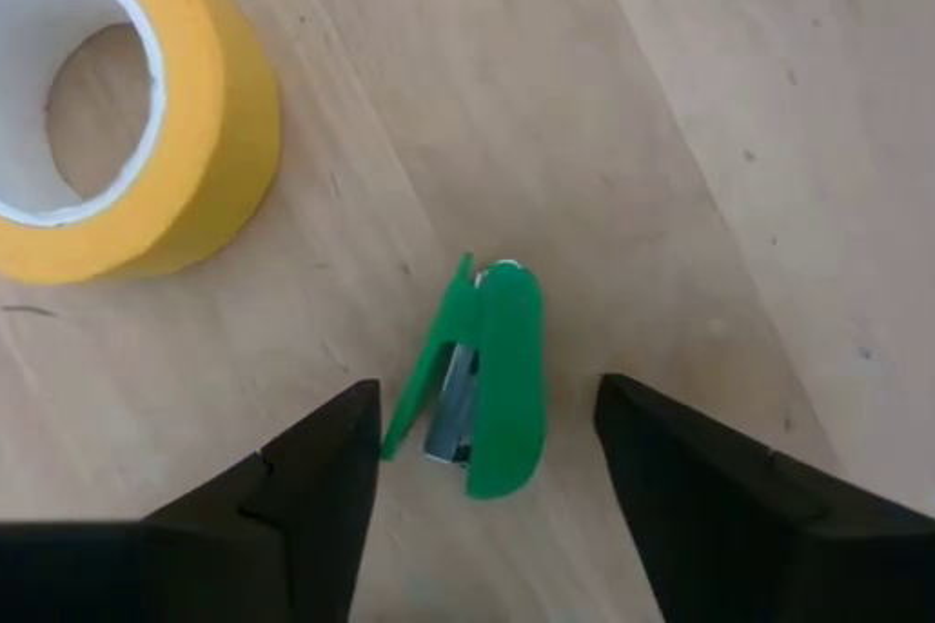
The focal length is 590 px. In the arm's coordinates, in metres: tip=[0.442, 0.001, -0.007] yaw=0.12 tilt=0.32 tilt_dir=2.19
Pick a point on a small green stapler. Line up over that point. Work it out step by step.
Small green stapler: at (482, 385)
Where the gripper would land: (490, 400)
Gap right in the picture: about 0.000 m
Gap up in the picture: about 0.007 m
Picture right, in the arm's axes = (cos(yaw), sin(yaw)) = (cos(0.12), sin(0.12)) = (0.993, 0.120)
Picture up, in the arm's axes = (-sin(yaw), cos(yaw)) = (-0.120, 0.993)
Move = gap right * picture right + gap up * picture up = 0.000 * (0.993, 0.120) + 0.007 * (-0.120, 0.993) = (-0.001, 0.007) m
New position = tip + move = (0.442, 0.001) + (-0.001, 0.007) = (0.441, 0.008) m
Distance to move = sqrt((-0.001)^2 + 0.007^2) = 0.007 m
Lined up to begin with (within 0.02 m)? 0.007 < 0.02, so yes
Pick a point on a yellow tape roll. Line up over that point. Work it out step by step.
Yellow tape roll: at (68, 117)
Where the gripper would land: (490, 400)
Gap right in the picture: about -0.076 m
Gap up in the picture: about 0.052 m
Picture right, in the arm's axes = (cos(yaw), sin(yaw)) = (cos(0.12), sin(0.12)) = (0.993, 0.120)
Picture up, in the arm's axes = (-sin(yaw), cos(yaw)) = (-0.120, 0.993)
Move = gap right * picture right + gap up * picture up = -0.076 * (0.993, 0.120) + 0.052 * (-0.120, 0.993) = (-0.082, 0.043) m
New position = tip + move = (0.442, 0.001) + (-0.082, 0.043) = (0.360, 0.044) m
Distance to move = sqrt((-0.082)^2 + 0.043^2) = 0.093 m
Lined up to begin with (within 0.02 m)? 0.093 >= 0.02, so no
